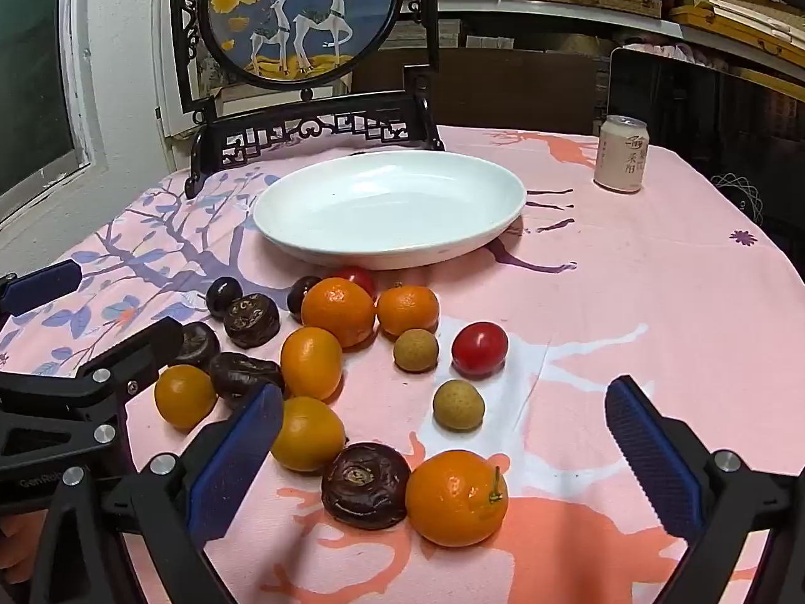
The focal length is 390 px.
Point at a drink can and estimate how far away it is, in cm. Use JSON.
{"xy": [624, 138], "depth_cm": 40.8}
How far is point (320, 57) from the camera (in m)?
0.481
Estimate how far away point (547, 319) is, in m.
0.252
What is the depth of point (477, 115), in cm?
118.3
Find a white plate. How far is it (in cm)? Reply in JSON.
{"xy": [388, 208], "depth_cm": 38.2}
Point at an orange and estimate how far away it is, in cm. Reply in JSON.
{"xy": [457, 496], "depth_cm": 12.1}
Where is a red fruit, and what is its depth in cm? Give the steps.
Location: (482, 344)
Edge pixels: (451, 349), (507, 349)
Size in the image = 507 - 451 = 56 px
Actual size ≈ 3.1 cm
Depth = focal length · actual size / size in the image = 390 · 3.1 / 56 = 21.6 cm
